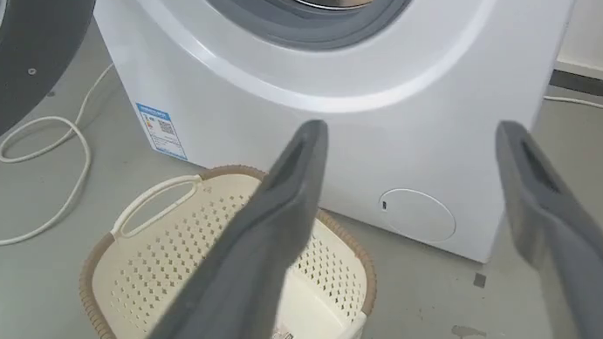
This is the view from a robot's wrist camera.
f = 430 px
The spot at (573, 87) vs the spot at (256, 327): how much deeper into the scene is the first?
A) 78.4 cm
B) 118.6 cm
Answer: A
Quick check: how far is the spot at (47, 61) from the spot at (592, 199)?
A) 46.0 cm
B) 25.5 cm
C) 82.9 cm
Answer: C
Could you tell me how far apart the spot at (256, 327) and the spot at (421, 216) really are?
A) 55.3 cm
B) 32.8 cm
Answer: A
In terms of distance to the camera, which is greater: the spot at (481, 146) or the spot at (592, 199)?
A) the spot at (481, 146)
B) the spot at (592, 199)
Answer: B
